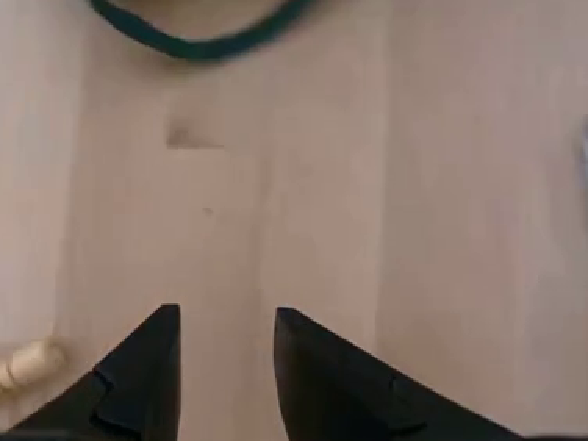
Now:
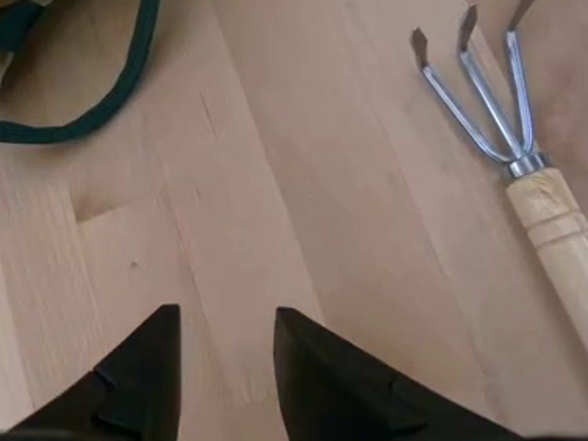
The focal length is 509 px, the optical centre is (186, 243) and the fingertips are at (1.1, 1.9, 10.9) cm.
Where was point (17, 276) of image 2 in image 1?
[87, 175]
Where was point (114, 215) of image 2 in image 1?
[208, 153]
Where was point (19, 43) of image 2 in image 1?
out of view
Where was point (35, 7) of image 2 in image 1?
out of view
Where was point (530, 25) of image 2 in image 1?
out of view
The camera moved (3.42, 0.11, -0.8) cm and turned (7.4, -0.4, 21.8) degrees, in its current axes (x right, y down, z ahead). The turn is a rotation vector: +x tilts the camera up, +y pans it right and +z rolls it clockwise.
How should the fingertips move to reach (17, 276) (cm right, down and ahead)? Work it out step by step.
Match in image 1: (87, 175)
Lens distortion: small
Corrected for the turn = (87, 175) rotated by (-7.4, 0.4, -21.8) degrees = (85, 280)
Parallax in x = 85 - 17 = 68 px
Pixels from centre = 85 - 186 = -101 px
Depth = (focal length * move right - pixels from centre * move ahead) / parallax = (509 * 3.42 - (-101) * (-0.8)) / 68 = (1740.78 - 80.8) / 68 = 1659.98 / 68 = 24.4 cm
Right of the camera = (x - centre x) * depth / focal length = (17 - 186) * 24.4 / 509 = -8.1 cm
Down from the camera = (y - centre y) * depth / focal length = (276 - 243) * 24.4 / 509 = 1.6 cm
Offset = (right, down, depth) - fingertips = (-8.1, 1.6, 24.4) - (1.1, 1.9, 10.9) = (-9.2, -0.3, 13.5) cm
Would the fingertips close on that exact spot? no
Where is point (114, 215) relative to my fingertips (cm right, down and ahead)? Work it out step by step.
Match in image 1: (208, 153)
Lens distortion: small
Corrected for the turn = (208, 153) rotated by (-7.4, 0.4, -21.8) degrees = (189, 216)
Parallax in x = 189 - 114 = 75 px
Pixels from centre = 189 - 186 = 3 px
Depth = (focal length * move right - pixels from centre * move ahead) / parallax = (509 * 3.42 - 3 * (-0.8)) / 75 = (1740.78 - (-2.4)) / 75 = 1743.18 / 75 = 23.2 cm
Right of the camera = (x - centre x) * depth / focal length = (114 - 186) * 23.2 / 509 = -3.3 cm
Down from the camera = (y - centre y) * depth / focal length = (215 - 243) * 23.2 / 509 = -1.3 cm
Offset = (right, down, depth) - fingertips = (-3.3, -1.3, 23.2) - (1.1, 1.9, 10.9) = (-4.4, -3.2, 12.3) cm
Would the fingertips close on that exact spot? no
